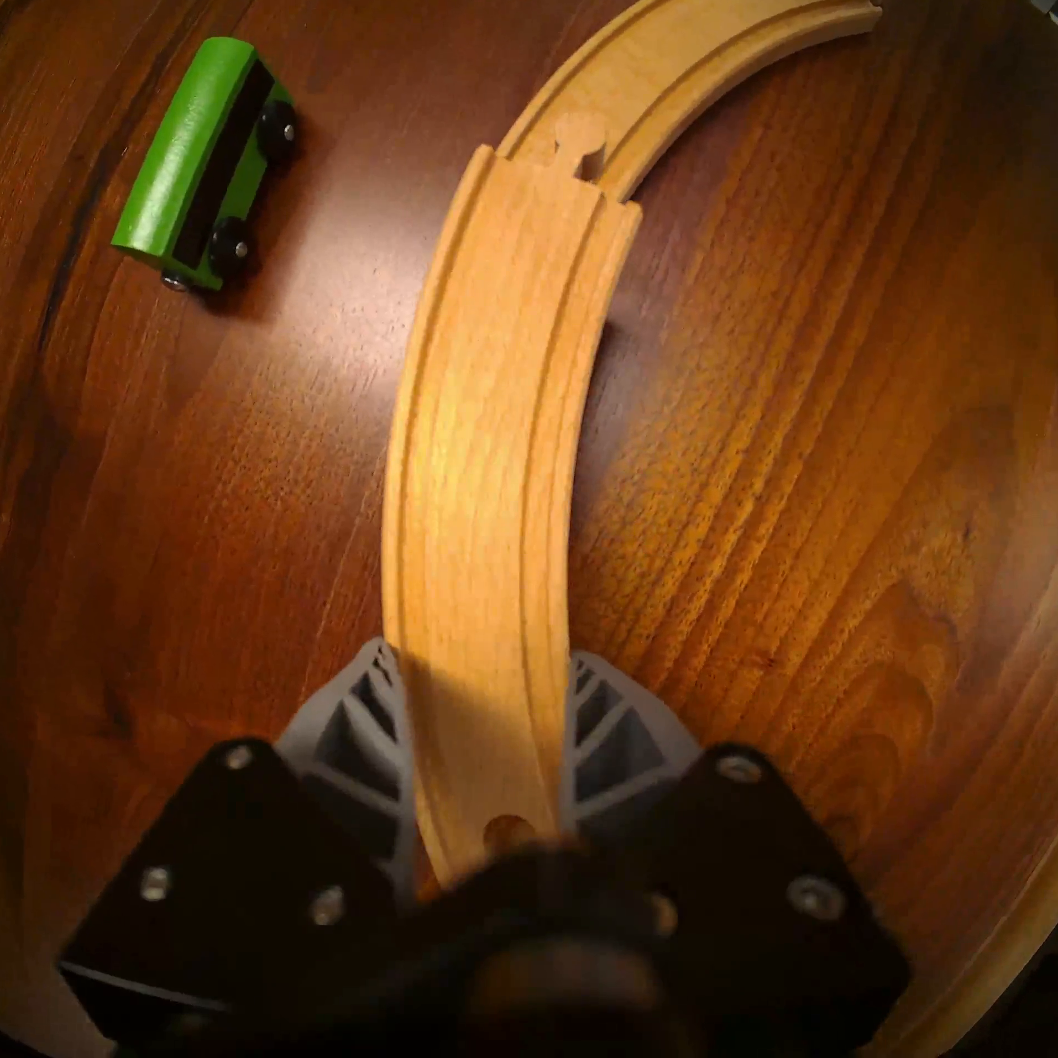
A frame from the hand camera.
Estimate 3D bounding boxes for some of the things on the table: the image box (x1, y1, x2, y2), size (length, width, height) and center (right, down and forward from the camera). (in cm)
- green toy train car: [112, 37, 296, 290]; [7.3, 2.9, 3.8]; [-9.4, -10.9, 14.2] cm

